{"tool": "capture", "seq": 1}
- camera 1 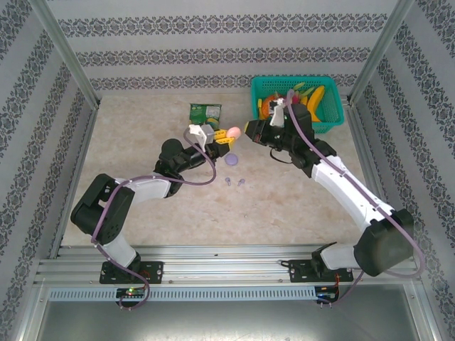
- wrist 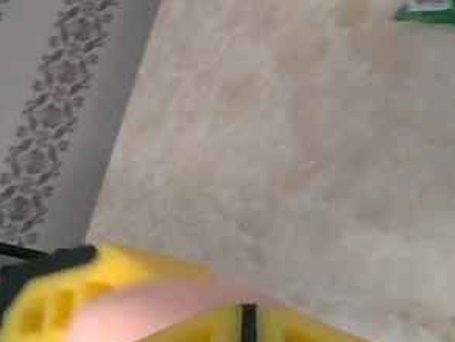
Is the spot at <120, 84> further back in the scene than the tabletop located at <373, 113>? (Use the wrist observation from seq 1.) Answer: yes
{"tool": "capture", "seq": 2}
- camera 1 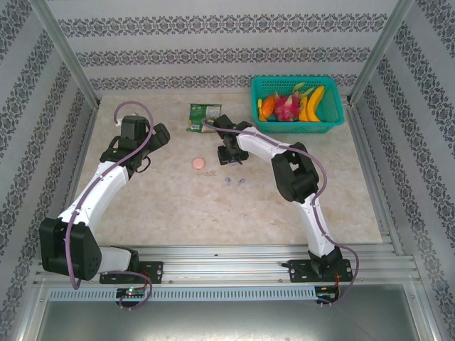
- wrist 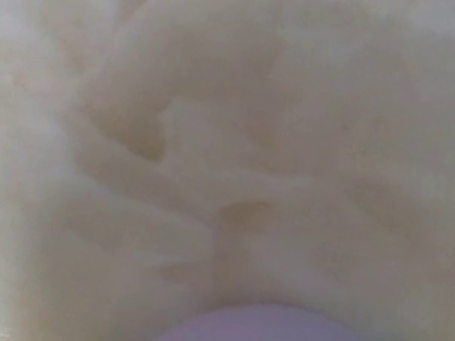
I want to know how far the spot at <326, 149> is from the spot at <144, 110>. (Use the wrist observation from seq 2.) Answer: ~2.7 centimetres
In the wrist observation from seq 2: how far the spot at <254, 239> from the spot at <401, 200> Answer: ~2.3 centimetres
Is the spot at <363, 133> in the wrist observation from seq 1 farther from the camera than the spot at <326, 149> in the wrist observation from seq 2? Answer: yes
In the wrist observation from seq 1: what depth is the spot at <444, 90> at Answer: ~41.5 centimetres
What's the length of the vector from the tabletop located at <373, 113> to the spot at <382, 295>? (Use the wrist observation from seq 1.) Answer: ~13.4 centimetres
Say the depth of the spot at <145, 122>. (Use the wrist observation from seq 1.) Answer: ~72.8 centimetres
